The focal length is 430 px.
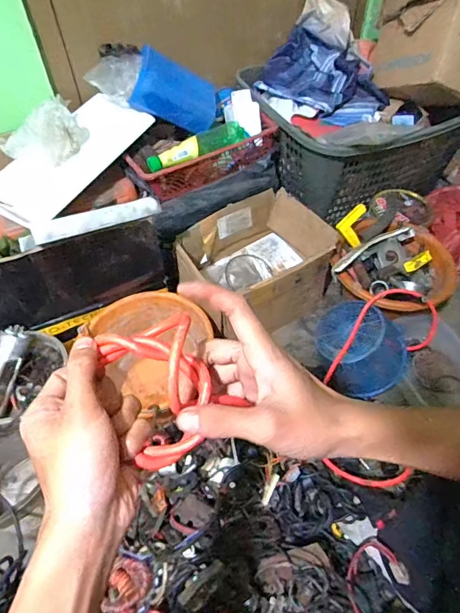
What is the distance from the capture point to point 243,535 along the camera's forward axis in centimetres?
69.7

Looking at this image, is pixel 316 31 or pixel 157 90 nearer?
pixel 157 90

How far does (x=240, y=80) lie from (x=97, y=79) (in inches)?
13.81

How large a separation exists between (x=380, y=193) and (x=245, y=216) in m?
0.35

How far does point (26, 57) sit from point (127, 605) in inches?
37.54

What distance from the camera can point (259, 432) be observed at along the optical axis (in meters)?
0.28

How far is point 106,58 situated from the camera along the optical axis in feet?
2.82

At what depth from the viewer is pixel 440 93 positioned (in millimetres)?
888

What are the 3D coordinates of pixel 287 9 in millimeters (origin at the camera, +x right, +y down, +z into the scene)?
(142, -740, 1004)

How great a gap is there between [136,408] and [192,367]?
5.2 cm

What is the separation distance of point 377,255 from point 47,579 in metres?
0.81

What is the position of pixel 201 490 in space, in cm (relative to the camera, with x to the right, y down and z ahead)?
(-4.4, 29.1, 72.0)

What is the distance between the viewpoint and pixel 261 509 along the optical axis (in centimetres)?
71.9

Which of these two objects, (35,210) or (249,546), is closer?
(249,546)

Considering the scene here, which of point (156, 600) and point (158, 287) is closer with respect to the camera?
point (156, 600)

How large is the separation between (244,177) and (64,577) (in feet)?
2.74

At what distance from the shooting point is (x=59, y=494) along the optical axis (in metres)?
0.27

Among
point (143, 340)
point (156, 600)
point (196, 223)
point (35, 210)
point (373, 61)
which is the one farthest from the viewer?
point (373, 61)

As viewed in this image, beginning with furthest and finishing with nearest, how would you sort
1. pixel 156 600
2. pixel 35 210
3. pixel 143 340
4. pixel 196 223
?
pixel 196 223 > pixel 35 210 > pixel 156 600 > pixel 143 340

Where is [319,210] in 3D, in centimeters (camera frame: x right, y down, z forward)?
(21.7, -23.5, 101.5)

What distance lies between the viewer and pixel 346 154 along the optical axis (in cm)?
87.9

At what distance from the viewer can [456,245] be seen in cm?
105.2

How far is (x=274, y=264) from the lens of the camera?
40.18 inches
